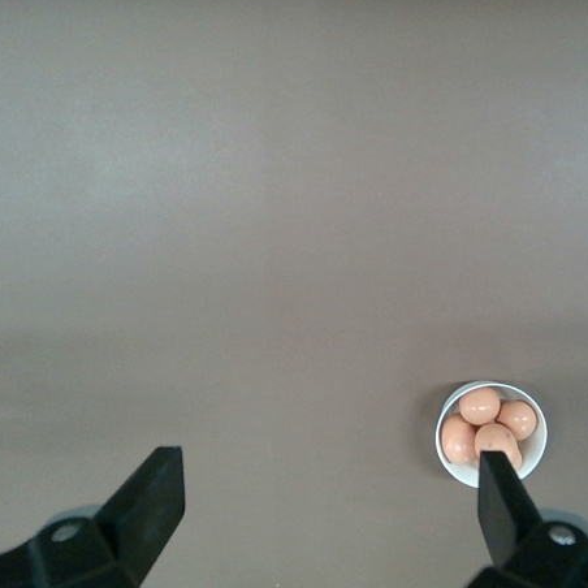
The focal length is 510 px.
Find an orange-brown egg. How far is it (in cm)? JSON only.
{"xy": [457, 432], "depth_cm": 53.5}
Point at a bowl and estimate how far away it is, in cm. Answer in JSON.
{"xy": [531, 448], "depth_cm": 54.5}
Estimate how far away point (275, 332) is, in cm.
56.4
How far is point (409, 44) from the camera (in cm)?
52.7
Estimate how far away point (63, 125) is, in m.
0.54
